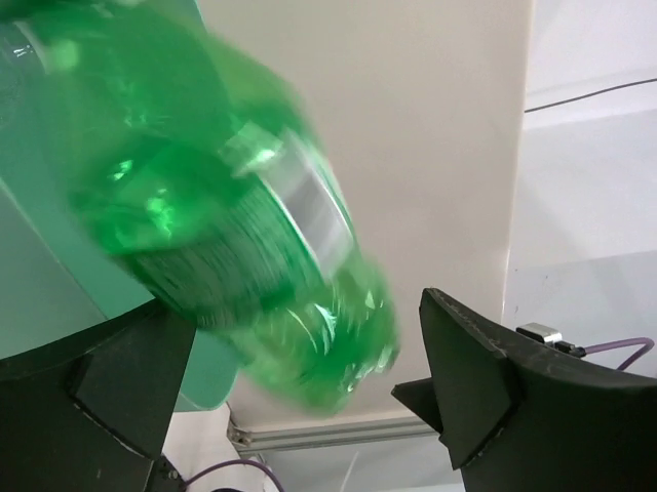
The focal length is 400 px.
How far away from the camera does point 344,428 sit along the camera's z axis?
2.740 ft

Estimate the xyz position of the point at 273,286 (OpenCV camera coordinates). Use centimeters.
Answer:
(-1.3, 1.0, 10.9)

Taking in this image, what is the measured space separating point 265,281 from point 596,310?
90.8 cm

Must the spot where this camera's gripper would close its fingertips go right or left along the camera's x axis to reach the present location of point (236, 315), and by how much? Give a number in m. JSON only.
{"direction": "left", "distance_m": 0.018}

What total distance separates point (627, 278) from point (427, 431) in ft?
1.60

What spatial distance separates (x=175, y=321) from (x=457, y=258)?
0.56 metres

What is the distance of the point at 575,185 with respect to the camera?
884 millimetres

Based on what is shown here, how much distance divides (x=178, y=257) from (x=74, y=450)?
0.05m

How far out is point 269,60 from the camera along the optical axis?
1.503 feet

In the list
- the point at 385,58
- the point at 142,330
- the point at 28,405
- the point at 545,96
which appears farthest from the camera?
the point at 545,96

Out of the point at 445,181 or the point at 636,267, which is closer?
the point at 445,181

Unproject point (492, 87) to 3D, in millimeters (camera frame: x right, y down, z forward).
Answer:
(200, -190, 467)

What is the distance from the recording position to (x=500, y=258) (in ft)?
2.03

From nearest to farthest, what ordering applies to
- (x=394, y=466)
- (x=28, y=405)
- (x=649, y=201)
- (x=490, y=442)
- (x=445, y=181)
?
(x=28, y=405)
(x=490, y=442)
(x=445, y=181)
(x=649, y=201)
(x=394, y=466)

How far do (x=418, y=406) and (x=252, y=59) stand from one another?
42.4cm

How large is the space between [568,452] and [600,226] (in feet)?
2.93

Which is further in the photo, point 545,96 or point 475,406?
point 545,96

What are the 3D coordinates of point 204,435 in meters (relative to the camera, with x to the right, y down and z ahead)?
(-0.208, 0.333, 0.720)

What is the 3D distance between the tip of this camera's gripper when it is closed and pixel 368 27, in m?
0.39

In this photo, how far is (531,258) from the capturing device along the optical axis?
0.75 metres

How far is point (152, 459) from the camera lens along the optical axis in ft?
0.37

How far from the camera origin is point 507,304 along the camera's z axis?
78.4 cm

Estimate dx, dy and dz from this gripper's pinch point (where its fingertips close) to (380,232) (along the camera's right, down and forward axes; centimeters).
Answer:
(9.3, -4.3, 44.6)

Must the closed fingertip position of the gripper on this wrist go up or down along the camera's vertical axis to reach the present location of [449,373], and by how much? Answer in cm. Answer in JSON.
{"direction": "down", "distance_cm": 1.9}

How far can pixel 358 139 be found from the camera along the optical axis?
513 mm

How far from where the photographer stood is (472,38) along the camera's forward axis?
439 mm

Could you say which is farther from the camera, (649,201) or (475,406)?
(649,201)
